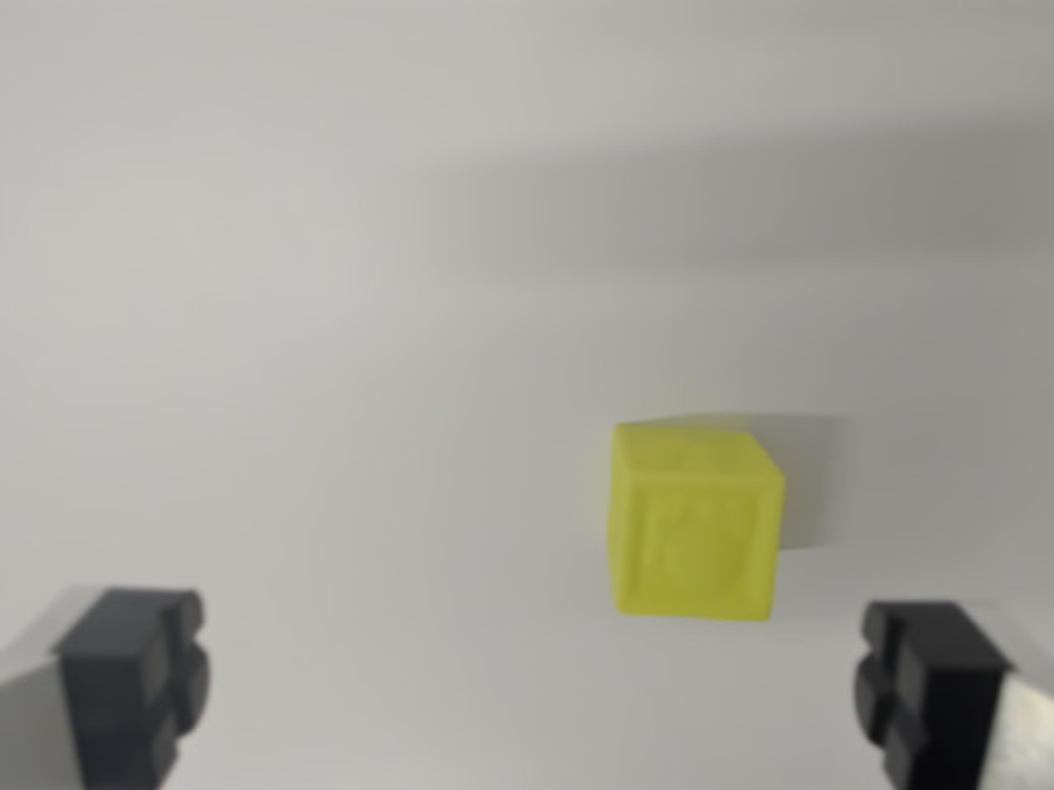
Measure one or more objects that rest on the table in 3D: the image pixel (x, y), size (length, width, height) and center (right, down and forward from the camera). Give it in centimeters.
yellow cube: [694, 522], [5.7, 5.6, 5.0], [5.8, 4.4, 30.8] cm

